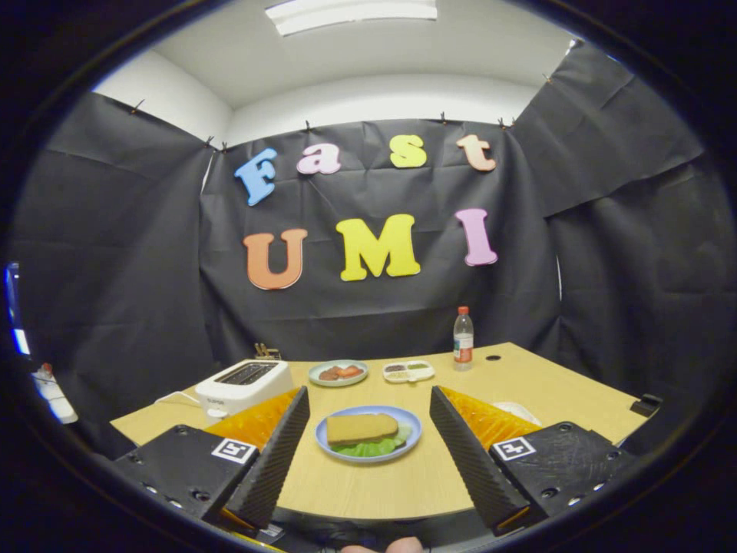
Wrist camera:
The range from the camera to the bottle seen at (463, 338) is 701 mm.
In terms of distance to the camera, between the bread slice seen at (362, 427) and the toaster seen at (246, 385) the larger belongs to the bread slice.
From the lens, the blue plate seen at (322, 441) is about 349 mm away.
